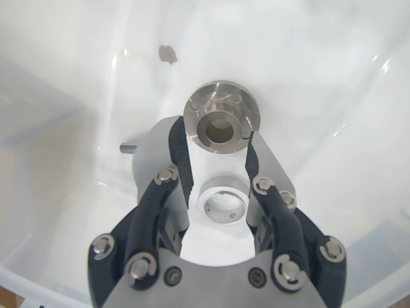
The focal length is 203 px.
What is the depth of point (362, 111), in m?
0.139
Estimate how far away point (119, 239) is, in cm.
7.5
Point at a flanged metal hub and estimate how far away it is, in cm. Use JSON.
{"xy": [219, 116], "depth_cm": 13.4}
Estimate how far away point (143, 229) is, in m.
0.071
